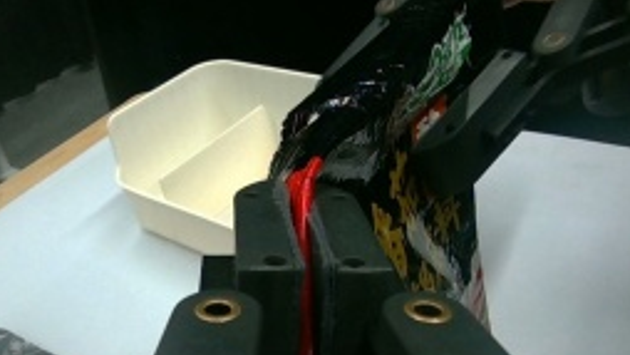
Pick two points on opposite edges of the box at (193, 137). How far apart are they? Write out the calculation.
Physical size ≈ 16.2 cm
Edge pixels: (148, 230), (232, 61)
Apparent size = √((232 - 148)² + (230 - 61)²) = 189 px
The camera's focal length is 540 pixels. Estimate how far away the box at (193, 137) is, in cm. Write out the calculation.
Depth = focal length · physical size / apparent size = 540 · 16.2 / 189 = 46.3 cm
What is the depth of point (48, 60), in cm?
248.1
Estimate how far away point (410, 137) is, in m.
0.148
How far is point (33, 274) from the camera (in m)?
0.425
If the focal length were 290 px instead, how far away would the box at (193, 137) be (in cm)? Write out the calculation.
Depth = focal length · physical size / apparent size = 290 · 16.2 / 189 = 24.9 cm
